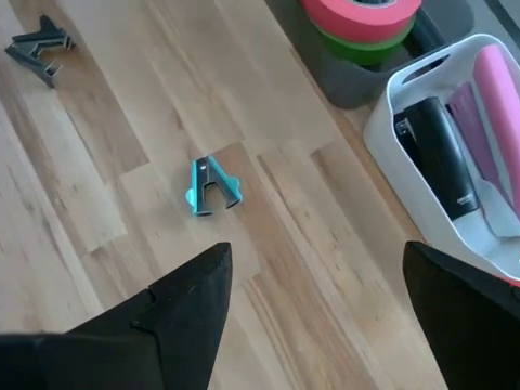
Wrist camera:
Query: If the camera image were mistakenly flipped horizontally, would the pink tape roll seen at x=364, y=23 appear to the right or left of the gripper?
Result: Left
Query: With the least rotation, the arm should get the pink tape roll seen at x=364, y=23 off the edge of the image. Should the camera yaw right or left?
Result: Left
